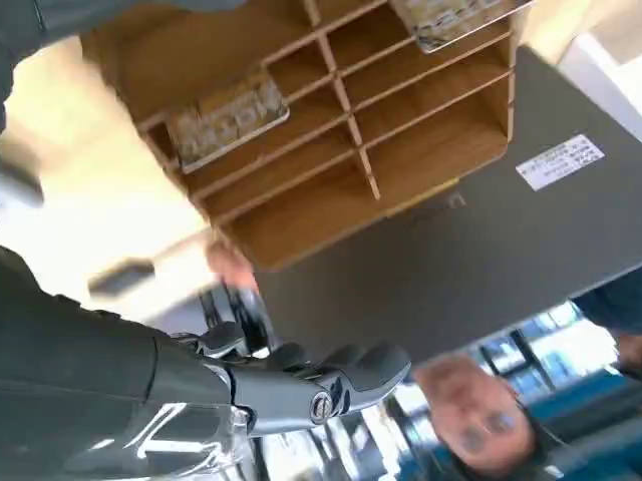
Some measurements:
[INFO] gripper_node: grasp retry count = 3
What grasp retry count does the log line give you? 3 retries
The spot at pixel (151, 120) — depth, in inches? 8.0 inches
i need the depth for the box near (348, 130)
Use inches. 10.4 inches
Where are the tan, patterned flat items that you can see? In the wooden compartments
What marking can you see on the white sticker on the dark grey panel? The white sticker has rows of small dark print on it.
Who's closer to the camera, the spot at pixel (328, 22) or the spot at pixel (135, 293)? The spot at pixel (328, 22)
Let me know the depth of the spot at pixel (259, 187). Use inches. 10.3 inches
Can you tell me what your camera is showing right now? A black robotic hand is near a wooden unit divided into compartments and a dark grey panel, with blurry people and windows in the background.
